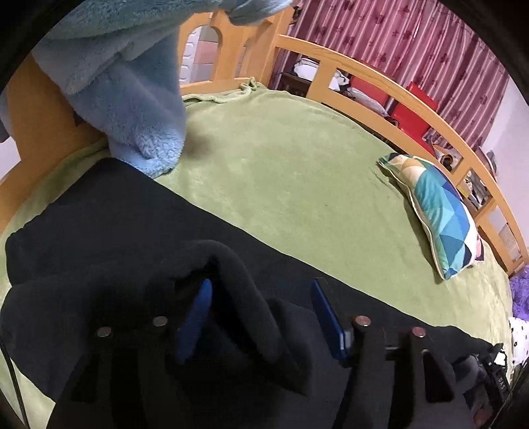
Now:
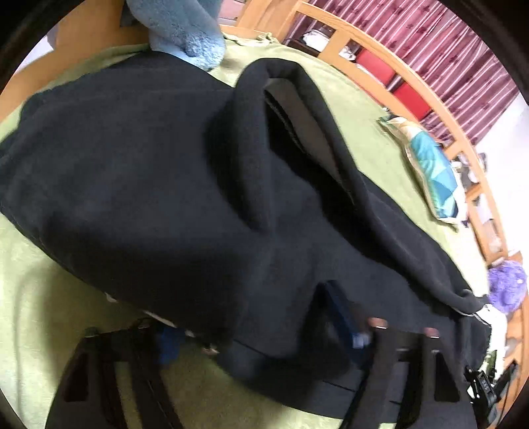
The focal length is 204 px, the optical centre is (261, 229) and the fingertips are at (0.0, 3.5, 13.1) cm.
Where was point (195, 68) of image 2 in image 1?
[150, 181]
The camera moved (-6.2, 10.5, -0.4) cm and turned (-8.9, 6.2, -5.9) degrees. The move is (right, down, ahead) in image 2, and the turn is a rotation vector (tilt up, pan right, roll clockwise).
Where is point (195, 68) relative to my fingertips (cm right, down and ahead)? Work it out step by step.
In image 1: (150, 181)
Lens distortion: significant, but it mostly cancels in the depth
With the camera's turn undone = (150, 181) rotated by (8.9, -6.2, 5.9) degrees = (120, 127)
Shift in x = 120 - 195 = -75 px
Pixels from centre = 120 - 261 = -141 px
Depth = (focal length * move right - pixels from centre * move ahead) / shift = (204 * (-6.2) - (-141) * (-0.4)) / (-75) = (-1264.8 - 56.4) / (-75) = -1321.2 / (-75) = 17.6 cm
Right of the camera ~ -7.9 cm
Down from the camera ~ -19.3 cm
Offset = (right, down, depth) - fingertips = (-7.9, -19.3, 17.6) - (0.0, 3.5, 13.1) = (-7.9, -22.8, 4.5) cm
Would closing now pinch that exact spot? no
